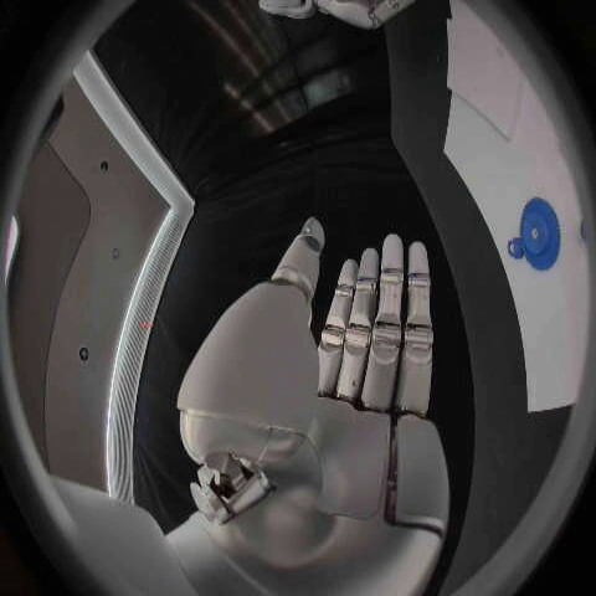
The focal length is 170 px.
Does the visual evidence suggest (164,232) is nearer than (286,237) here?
No

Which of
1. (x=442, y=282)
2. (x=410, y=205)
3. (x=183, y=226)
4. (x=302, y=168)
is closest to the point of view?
(x=442, y=282)

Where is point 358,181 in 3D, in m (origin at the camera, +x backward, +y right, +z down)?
(-0.816, 0.320, -0.519)

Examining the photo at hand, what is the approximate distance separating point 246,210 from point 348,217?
717mm

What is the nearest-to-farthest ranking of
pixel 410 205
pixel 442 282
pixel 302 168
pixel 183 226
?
pixel 442 282 → pixel 410 205 → pixel 302 168 → pixel 183 226

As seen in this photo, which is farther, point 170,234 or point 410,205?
point 170,234

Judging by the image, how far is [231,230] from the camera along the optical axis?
1.084 metres

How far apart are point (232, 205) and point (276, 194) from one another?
0.415 m

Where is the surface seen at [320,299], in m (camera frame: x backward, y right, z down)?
(-0.671, 0.083, 0.002)

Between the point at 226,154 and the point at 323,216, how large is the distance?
3.747ft

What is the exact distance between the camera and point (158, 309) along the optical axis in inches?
46.90

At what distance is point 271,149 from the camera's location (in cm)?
121.5

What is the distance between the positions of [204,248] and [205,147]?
819mm

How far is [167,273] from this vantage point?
4.245ft

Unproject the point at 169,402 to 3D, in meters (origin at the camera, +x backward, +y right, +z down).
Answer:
(-0.820, -0.843, 0.536)

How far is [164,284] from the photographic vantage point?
1269 mm

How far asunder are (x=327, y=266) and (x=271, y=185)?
0.723 meters

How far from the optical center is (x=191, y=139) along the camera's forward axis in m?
1.099

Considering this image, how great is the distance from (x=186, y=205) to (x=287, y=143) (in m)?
1.177

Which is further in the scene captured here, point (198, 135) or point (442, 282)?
point (198, 135)

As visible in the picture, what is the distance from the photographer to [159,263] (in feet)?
4.063

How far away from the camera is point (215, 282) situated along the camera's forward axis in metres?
0.971

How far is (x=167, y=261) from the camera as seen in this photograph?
1.299 metres
